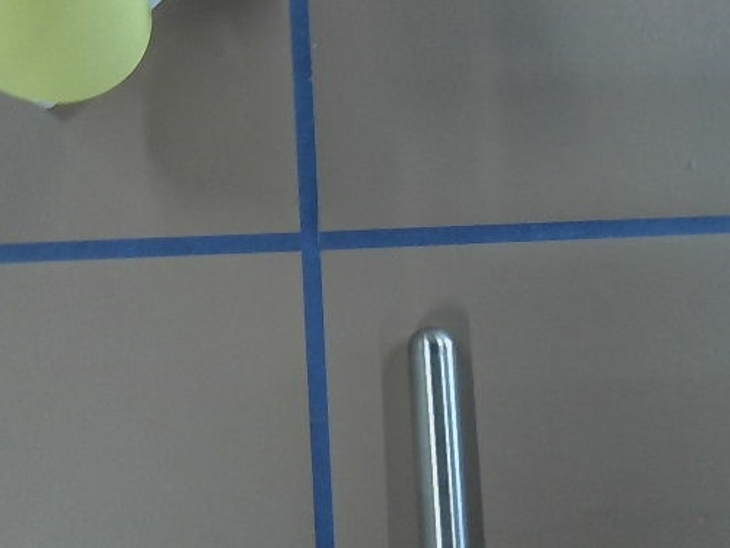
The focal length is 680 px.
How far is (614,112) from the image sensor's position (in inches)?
14.47

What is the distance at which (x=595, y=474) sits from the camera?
1.206 ft

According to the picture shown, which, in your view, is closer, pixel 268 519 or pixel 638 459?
pixel 268 519

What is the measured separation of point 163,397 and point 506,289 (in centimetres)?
18.6

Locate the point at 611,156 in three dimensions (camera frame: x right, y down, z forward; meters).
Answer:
(0.131, -0.063, 0.368)

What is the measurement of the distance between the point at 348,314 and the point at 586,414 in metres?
0.138

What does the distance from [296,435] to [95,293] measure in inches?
4.92

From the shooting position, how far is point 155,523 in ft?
1.118

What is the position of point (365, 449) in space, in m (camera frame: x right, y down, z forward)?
(0.000, 0.091, 0.353)

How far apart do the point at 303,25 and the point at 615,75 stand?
6.59 inches

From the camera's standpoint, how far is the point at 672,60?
371 mm

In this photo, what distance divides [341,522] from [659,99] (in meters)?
0.280

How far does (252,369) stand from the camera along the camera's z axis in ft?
1.136

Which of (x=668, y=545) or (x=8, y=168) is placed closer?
(x=8, y=168)

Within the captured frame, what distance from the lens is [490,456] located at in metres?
0.361

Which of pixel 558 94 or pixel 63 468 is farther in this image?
pixel 558 94

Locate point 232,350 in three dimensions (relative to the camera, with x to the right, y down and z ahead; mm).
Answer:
(-68, 39, 345)

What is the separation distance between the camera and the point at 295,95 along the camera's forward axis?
0.348 metres

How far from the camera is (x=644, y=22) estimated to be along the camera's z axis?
36.8 cm

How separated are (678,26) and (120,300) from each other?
32.8 centimetres

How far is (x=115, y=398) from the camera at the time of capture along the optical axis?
1.109ft
